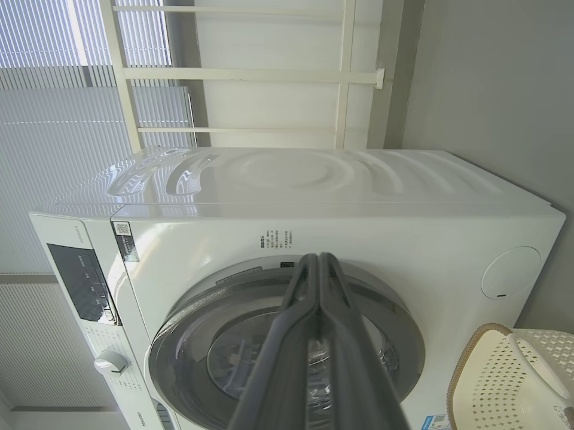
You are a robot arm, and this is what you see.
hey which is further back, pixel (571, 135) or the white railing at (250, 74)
white railing at (250, 74)
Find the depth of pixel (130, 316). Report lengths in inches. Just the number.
16.7
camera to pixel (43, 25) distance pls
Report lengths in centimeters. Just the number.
99.5
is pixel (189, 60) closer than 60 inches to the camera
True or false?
True
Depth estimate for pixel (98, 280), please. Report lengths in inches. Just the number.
16.0
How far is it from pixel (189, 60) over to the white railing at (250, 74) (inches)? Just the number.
8.4
